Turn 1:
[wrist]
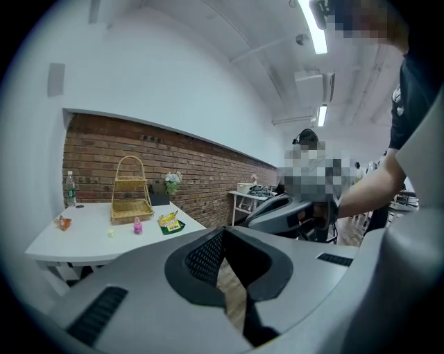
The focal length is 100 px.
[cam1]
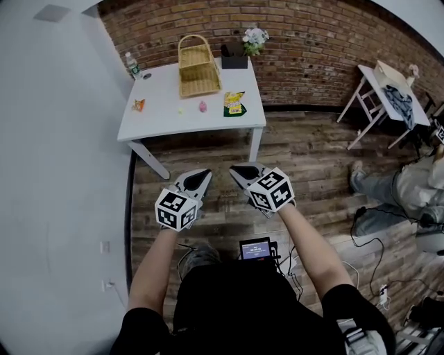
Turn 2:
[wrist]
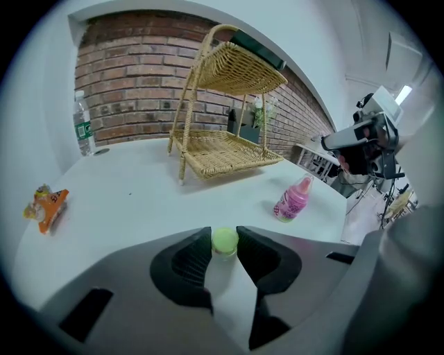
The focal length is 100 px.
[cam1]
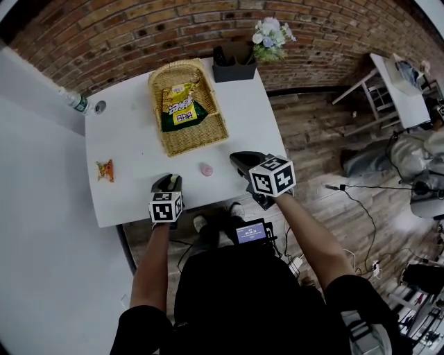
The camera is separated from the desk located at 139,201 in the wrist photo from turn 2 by 14 centimetres.
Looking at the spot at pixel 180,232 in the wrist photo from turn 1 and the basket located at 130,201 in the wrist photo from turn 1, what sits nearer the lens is the spot at pixel 180,232 in the wrist photo from turn 1.
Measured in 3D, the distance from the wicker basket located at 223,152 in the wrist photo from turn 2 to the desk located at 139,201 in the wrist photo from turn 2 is 23 centimetres.
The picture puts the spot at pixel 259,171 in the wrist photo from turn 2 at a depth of 28 centimetres.
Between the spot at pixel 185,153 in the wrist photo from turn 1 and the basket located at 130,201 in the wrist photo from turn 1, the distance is 75 centimetres.
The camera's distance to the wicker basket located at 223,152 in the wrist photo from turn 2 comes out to 29 centimetres.
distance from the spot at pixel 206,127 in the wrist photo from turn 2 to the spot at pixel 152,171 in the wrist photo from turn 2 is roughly 50 centimetres
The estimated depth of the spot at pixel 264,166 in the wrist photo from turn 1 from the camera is 289 centimetres.
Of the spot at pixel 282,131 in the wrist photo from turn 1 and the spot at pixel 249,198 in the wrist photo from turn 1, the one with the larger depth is the spot at pixel 282,131 in the wrist photo from turn 1.
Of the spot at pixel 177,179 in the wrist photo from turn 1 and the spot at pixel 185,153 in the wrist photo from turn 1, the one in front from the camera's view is the spot at pixel 177,179 in the wrist photo from turn 1.
